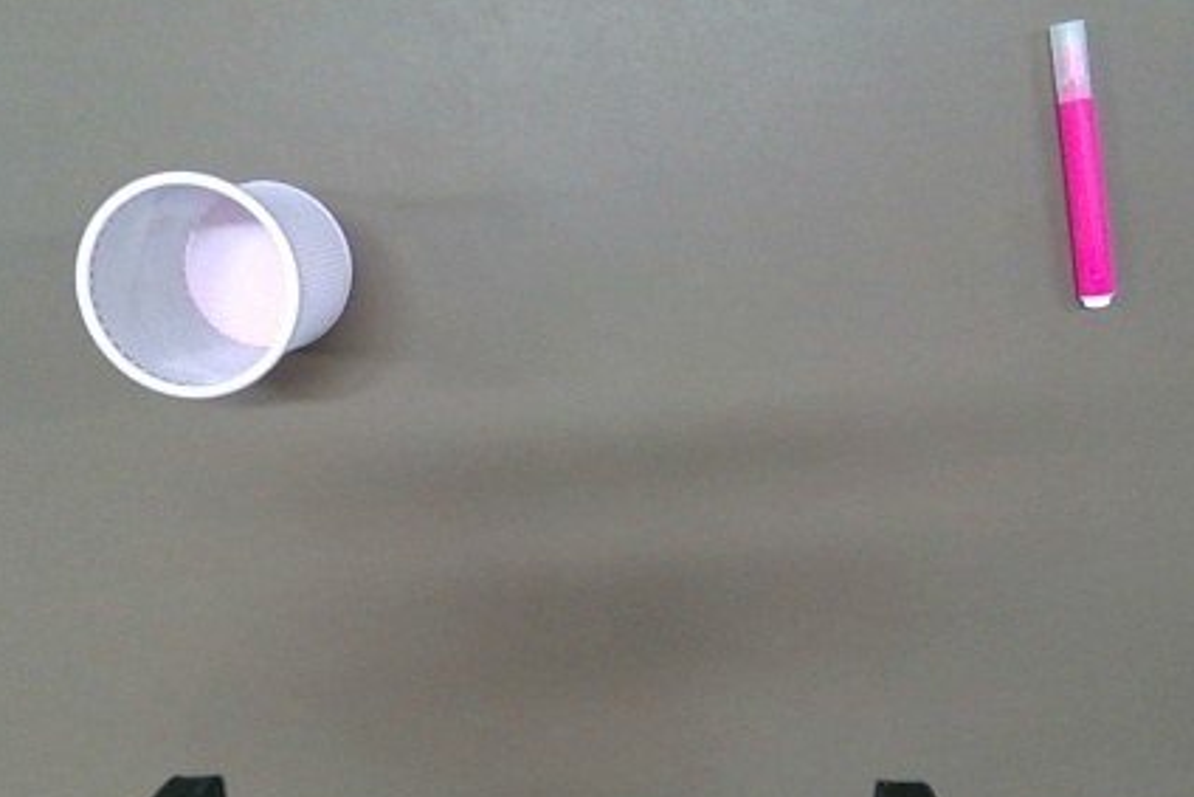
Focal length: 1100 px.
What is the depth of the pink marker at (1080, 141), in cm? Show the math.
Physical size ≈ 13.0 cm
Edge pixels: (1067, 24), (1099, 307)
Size in the image = sqrt((1099 - 1067)^2 + (307 - 24)^2) = 285 px
Distance from the camera = focal length * physical size / size in the image = 1100 * 13.0 / 285 = 50.2 cm
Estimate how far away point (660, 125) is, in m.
0.508
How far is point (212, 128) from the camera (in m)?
0.513
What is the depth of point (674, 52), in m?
0.502
